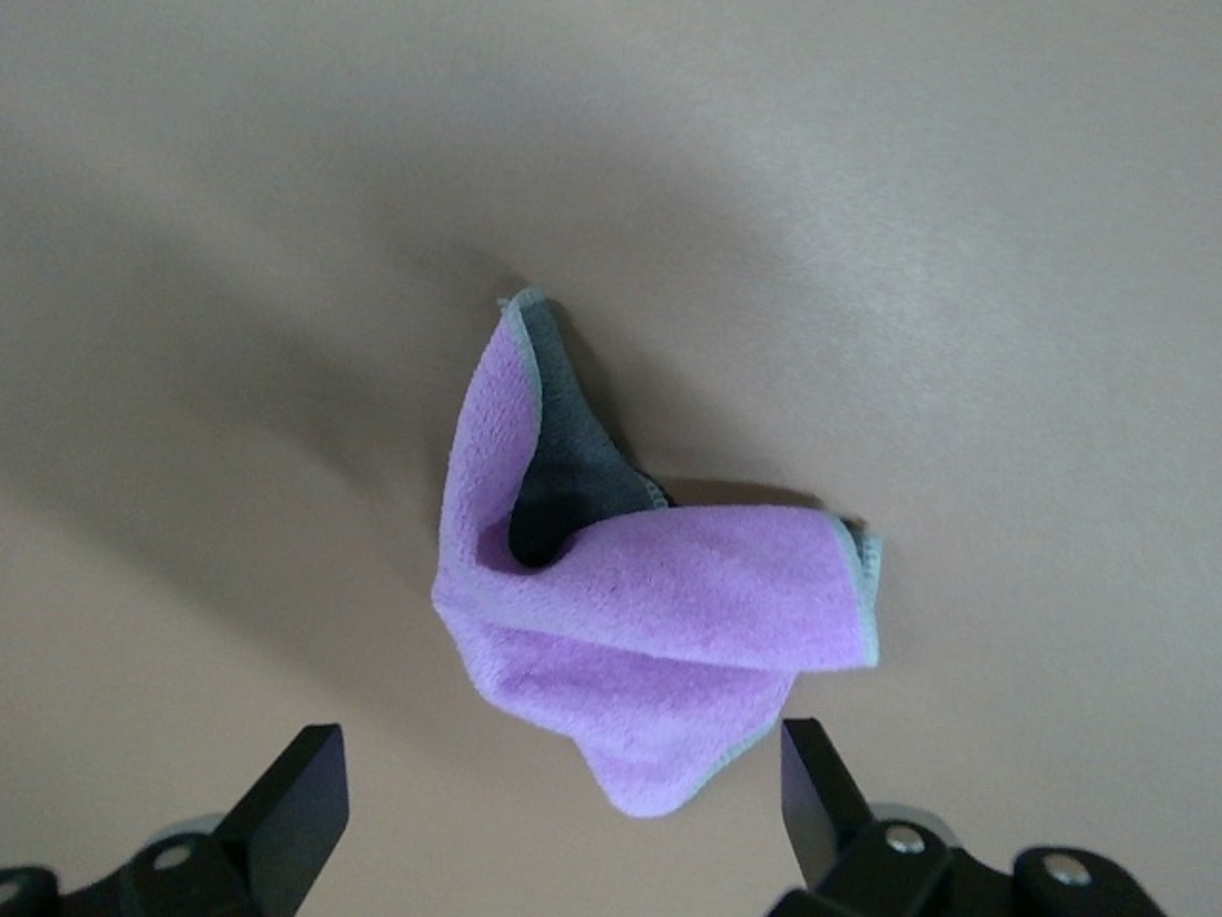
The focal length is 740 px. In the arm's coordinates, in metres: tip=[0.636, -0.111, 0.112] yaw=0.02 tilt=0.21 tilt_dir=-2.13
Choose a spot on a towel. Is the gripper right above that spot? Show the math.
Towel: at (646, 629)
Where the gripper would land: (596, 618)
Error right in the picture ≈ 0.014 m
Error up in the picture ≈ -0.005 m
Picture right, in the arm's axes = (cos(yaw), sin(yaw)) = (cos(0.02), sin(0.02)) = (1.000, 0.020)
Picture up, in the arm's axes = (-sin(yaw), cos(yaw)) = (-0.020, 1.000)
Move = error right × picture right + error up × picture up = 0.014 × (1.000, 0.020) + (-0.005) × (-0.020, 1.000) = (0.014, -0.005) m
Target = tip + move = (0.636, -0.111) + (0.014, -0.005) = (0.650, -0.116) m
Length of the move = √(0.014² + (-0.005)²) = 0.015 m
Lined up (within 0.02 m)? 0.015 < 0.02, so yes
